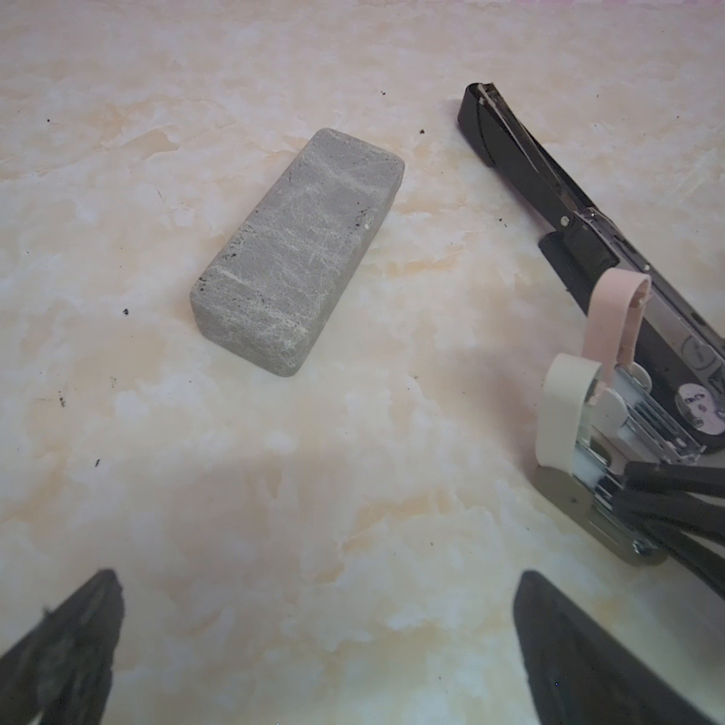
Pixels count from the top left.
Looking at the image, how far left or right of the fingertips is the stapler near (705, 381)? Right 21.2cm
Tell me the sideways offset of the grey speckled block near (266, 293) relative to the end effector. Left 2.2cm
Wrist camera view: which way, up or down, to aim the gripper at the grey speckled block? Up
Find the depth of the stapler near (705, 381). 21.6cm
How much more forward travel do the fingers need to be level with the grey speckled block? 14.3cm
